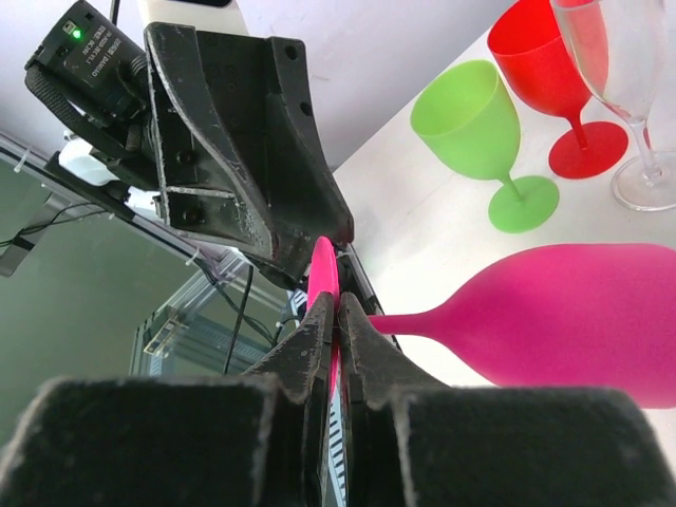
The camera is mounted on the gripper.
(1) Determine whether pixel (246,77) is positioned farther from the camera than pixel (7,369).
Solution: no
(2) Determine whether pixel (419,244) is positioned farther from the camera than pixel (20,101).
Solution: no
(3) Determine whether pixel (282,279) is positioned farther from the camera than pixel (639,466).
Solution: yes
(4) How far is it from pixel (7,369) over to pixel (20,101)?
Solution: 48.6 in
